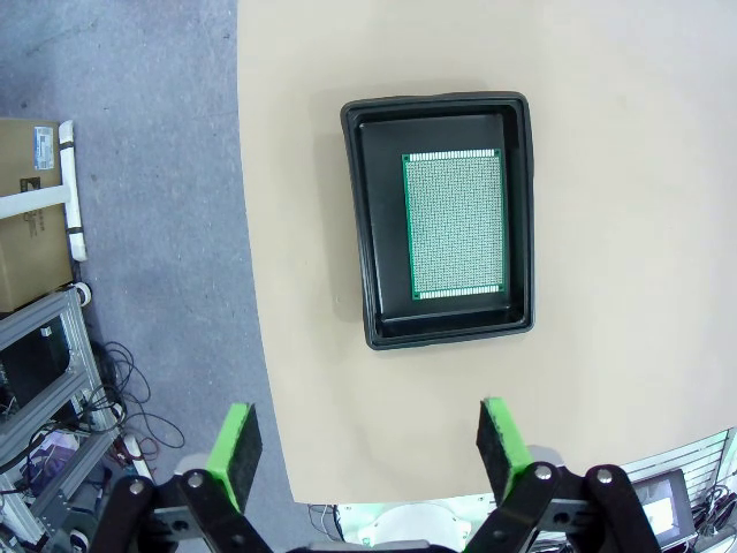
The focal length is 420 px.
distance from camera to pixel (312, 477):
0.408 meters
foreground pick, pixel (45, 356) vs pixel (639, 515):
Pixel (639, 515)
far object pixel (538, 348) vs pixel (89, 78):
Pixel (89, 78)
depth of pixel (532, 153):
0.285 meters
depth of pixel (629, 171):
0.315 meters
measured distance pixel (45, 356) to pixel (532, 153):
1.425 meters
